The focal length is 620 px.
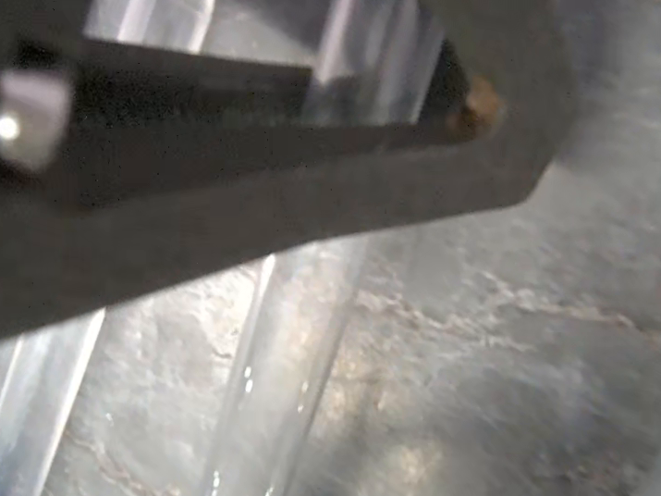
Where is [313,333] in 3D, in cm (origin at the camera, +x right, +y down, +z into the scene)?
(-0.3, 1.4, 11.1)

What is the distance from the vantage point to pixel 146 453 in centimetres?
12.9

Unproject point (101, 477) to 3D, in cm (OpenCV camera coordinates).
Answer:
(-5.2, 4.9, 13.6)

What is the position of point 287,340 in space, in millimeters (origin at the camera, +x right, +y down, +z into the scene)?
(-8, 16, 113)

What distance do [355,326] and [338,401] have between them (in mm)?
13

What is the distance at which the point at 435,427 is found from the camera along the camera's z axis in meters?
0.103

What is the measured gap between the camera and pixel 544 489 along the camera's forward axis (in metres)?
0.096

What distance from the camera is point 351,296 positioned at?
107 mm

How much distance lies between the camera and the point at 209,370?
12.1 centimetres

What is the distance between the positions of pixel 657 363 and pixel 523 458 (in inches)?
0.93

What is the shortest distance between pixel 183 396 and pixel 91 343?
2.6 centimetres

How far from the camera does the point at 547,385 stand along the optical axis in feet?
0.312

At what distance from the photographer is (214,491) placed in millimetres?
122

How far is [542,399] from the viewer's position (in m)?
0.095

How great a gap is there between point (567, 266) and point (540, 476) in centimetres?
3.1

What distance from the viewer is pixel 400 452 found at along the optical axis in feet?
0.346
